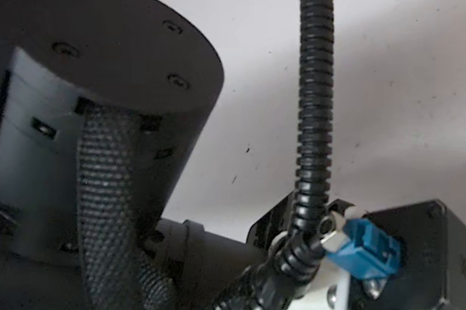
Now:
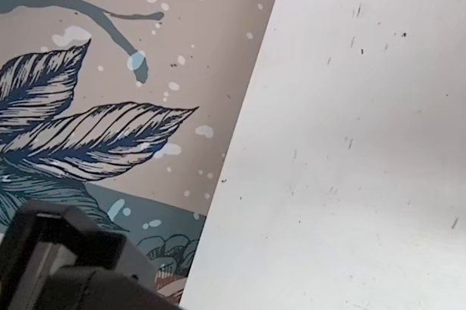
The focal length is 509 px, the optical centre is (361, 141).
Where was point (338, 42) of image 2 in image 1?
hidden
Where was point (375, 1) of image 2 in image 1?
hidden
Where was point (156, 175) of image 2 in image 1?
out of view
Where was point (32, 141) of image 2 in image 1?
out of view
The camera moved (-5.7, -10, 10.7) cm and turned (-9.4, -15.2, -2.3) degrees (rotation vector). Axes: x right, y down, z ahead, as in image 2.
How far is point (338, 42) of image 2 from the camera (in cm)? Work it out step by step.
In image 1: hidden, so can't triangulate
Estimated depth: about 57.0 cm
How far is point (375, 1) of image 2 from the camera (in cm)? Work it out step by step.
In image 1: hidden, so can't triangulate
Estimated depth: about 53.9 cm
